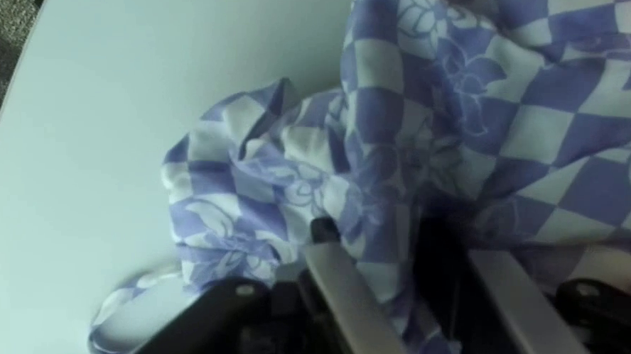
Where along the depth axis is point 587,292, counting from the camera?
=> 12.4 centimetres
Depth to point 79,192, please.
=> 21.3 centimetres
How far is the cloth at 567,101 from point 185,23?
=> 13.9 centimetres
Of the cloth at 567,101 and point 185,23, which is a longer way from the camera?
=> point 185,23
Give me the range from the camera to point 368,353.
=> 8.9 centimetres
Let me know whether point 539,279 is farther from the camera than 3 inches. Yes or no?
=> yes
